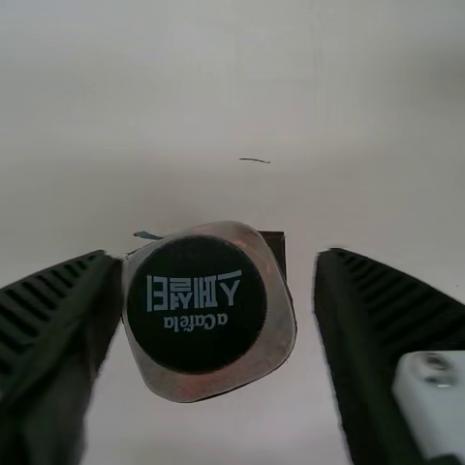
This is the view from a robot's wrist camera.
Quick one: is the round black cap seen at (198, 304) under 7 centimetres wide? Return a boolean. true
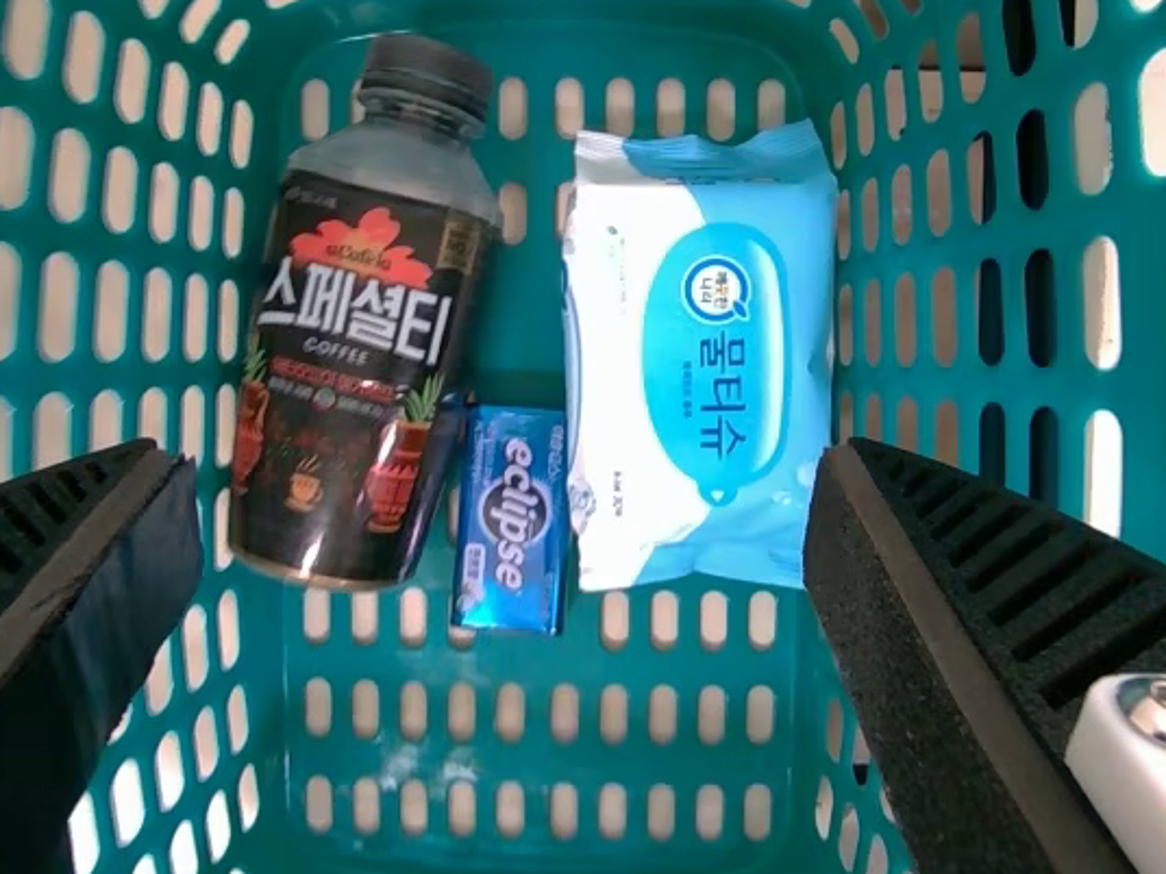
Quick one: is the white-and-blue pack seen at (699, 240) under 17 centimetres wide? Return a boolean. true
